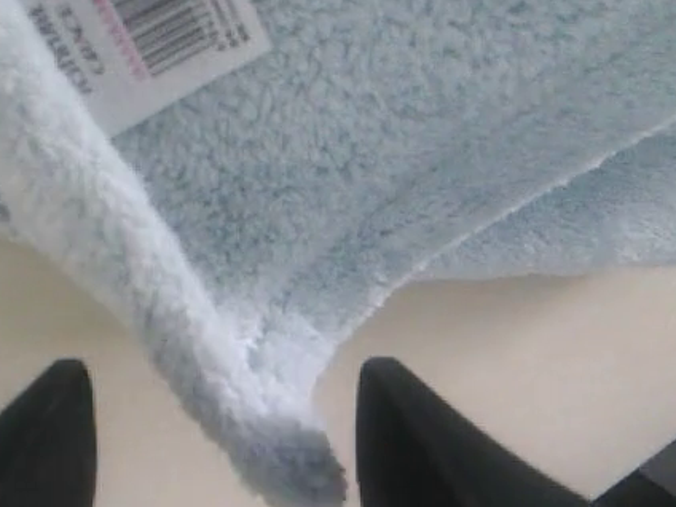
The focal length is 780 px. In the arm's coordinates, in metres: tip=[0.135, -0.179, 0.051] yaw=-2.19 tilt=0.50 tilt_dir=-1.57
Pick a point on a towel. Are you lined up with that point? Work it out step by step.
Towel: pixel (254, 437)
Where the gripper would land: (239, 451)
Offset right in the image ≈ -0.002 m
Offset up in the image ≈ 0.006 m
Image right, in the arm's axes = (cos(yaw), sin(yaw)) = (cos(-2.19), sin(-2.19)) = (-0.580, -0.814)
Image up, in the arm's axes = (-sin(yaw), cos(yaw)) = (0.814, -0.580)
Move = offset right * image right + offset up * image up = -0.002 * (-0.580, -0.814) + 0.006 * (0.814, -0.580) = (0.006, -0.002) m
Goal = tip + move = (0.135, -0.179) + (0.006, -0.002) = (0.141, -0.181) m
Length of the move = sqrt(0.006^2 + (-0.002)^2) = 0.006 m
Lined up (within 0.02 m)? 0.006 < 0.02, so yes
